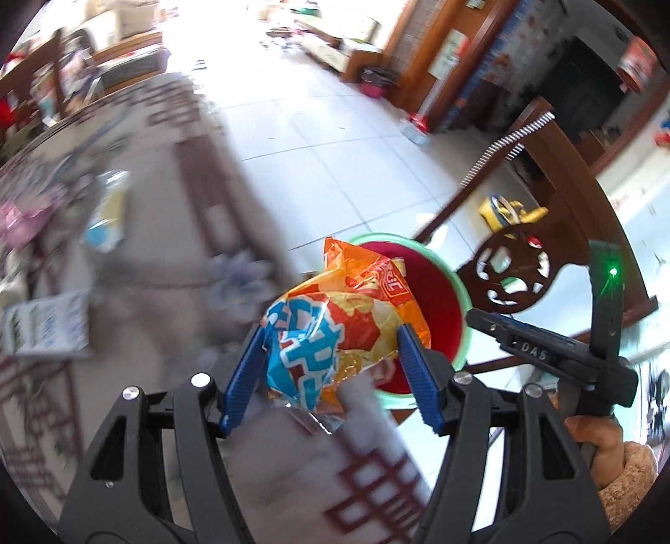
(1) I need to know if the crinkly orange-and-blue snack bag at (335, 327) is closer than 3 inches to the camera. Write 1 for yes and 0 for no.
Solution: 0
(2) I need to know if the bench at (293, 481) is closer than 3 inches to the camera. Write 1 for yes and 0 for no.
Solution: 0
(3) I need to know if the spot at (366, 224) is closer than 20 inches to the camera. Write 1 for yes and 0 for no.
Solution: 0
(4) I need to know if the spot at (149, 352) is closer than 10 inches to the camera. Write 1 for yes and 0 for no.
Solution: 1
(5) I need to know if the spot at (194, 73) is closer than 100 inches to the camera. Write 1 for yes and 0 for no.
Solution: 1
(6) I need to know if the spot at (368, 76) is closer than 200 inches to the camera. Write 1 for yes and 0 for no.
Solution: 1
